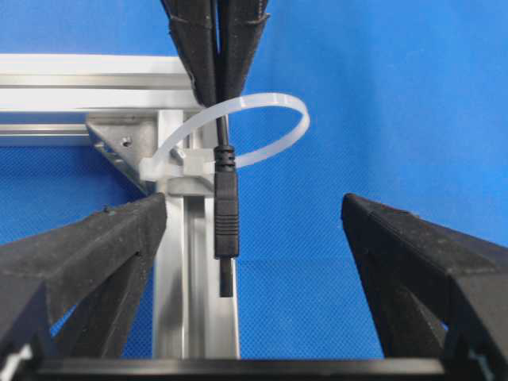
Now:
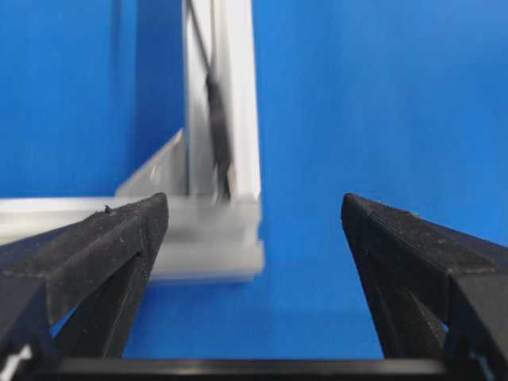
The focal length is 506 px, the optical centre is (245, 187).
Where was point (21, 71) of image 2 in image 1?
out of view
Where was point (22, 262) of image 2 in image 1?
on the gripper
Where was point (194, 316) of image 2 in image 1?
out of view
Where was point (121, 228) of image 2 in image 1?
on the gripper
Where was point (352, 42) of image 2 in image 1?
out of view
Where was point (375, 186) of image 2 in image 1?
out of view
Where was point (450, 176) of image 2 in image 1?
out of view
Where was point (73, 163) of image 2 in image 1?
out of view
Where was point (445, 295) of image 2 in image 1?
on the gripper
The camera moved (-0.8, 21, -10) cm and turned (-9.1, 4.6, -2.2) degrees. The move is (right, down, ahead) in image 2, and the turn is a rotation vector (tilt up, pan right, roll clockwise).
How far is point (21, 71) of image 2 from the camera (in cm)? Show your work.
Match in image 1: out of view, so can't triangulate
Estimated depth ≈ 23.2 cm
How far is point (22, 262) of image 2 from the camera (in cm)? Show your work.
Match in image 1: it moves with the camera, so can't triangulate
Estimated depth ≈ 8.1 cm
